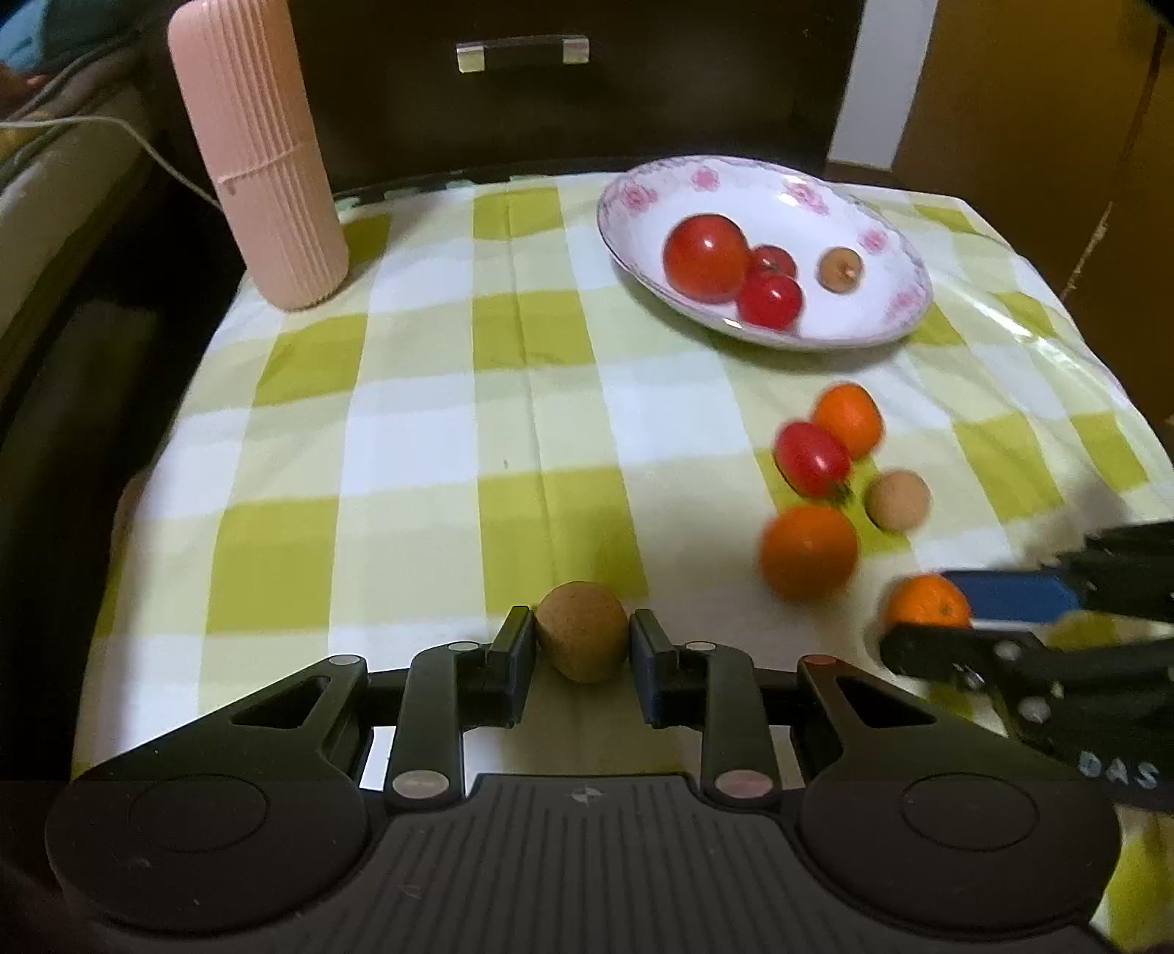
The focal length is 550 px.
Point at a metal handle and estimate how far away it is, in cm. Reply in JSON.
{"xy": [517, 54], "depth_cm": 28.2}
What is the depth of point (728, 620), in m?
0.182
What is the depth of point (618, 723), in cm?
16.2
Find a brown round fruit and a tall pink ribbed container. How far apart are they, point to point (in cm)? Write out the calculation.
Brown round fruit: at (580, 640), depth ≈ 14.1 cm
Tall pink ribbed container: at (259, 154), depth ≈ 18.5 cm
Offset in the image plane ≈ 24.7 cm
Depth offset = 18.5 - 14.1 = 4.4 cm
Total distance = sqrt(offset in the image plane^2 + depth offset^2) = sqrt(24.7^2 + 4.4^2) = 25.1 cm
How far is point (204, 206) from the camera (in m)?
0.293
